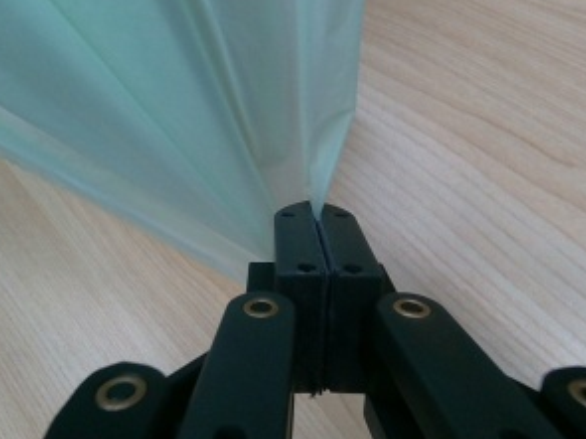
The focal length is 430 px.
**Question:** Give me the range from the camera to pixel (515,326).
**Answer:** 161 millimetres

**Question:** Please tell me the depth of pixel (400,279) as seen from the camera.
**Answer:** 173 millimetres

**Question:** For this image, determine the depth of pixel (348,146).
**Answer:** 201 millimetres

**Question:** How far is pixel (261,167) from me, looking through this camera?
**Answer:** 175 millimetres

